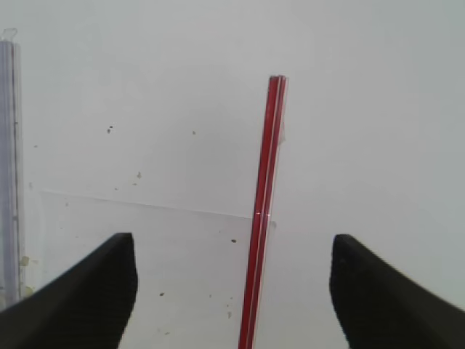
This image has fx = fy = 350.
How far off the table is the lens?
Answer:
The camera is at 23 cm.
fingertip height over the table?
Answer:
The drop is 12 cm.
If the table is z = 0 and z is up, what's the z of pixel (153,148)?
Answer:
It's 0 cm up.
